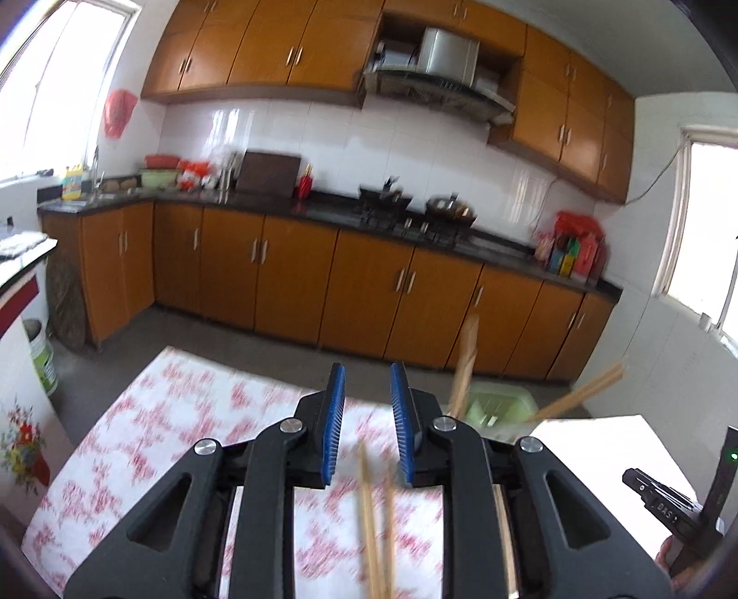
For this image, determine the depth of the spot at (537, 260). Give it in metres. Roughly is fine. 1.81m
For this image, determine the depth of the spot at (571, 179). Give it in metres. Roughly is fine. 1.53m
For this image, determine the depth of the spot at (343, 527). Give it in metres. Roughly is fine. 0.24m
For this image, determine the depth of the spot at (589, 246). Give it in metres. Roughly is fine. 1.47m
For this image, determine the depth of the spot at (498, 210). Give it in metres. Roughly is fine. 1.78m
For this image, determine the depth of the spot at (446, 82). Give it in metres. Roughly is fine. 1.11m
